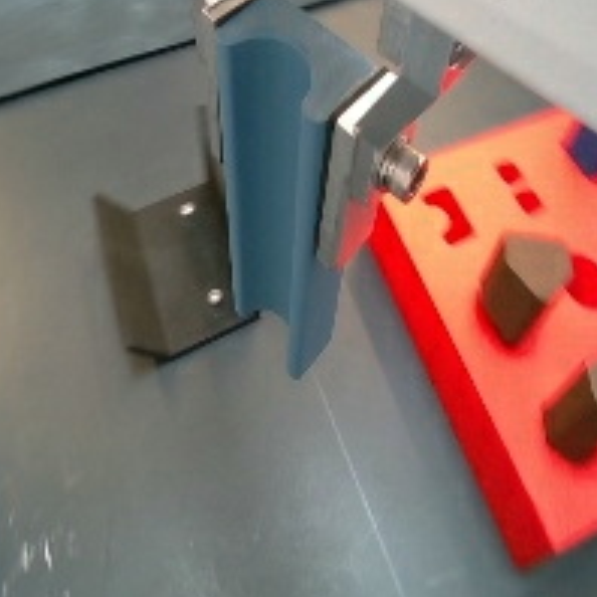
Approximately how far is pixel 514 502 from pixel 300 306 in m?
0.221

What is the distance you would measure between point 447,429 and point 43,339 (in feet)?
1.047

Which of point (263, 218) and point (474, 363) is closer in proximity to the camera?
point (263, 218)

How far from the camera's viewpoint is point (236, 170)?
0.500 feet

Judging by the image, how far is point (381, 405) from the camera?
36.5 cm

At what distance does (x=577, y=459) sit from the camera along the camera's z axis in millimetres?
301

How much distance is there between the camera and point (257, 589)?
306 mm

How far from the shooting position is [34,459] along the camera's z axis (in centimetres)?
32.6

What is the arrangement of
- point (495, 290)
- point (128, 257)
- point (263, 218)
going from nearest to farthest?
point (263, 218), point (495, 290), point (128, 257)

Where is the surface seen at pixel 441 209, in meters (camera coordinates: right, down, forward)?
(0.112, -0.053, 0.382)

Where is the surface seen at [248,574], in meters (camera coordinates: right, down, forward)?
(-0.033, 0.135, 0.309)

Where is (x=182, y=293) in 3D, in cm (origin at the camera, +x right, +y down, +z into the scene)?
(-9.6, -0.3, 38.4)

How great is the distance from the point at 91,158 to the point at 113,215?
0.309ft

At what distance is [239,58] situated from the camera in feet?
0.411

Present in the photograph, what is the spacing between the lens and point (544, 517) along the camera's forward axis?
0.290m

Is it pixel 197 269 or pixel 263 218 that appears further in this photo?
pixel 197 269

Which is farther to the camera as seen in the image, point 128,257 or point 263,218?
point 128,257

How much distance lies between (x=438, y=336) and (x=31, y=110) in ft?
1.432

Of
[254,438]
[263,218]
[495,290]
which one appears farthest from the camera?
[254,438]

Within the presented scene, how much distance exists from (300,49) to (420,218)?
0.894 ft

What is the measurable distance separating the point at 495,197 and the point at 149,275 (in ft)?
0.943

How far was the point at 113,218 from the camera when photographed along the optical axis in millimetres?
384

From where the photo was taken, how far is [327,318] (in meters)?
0.179
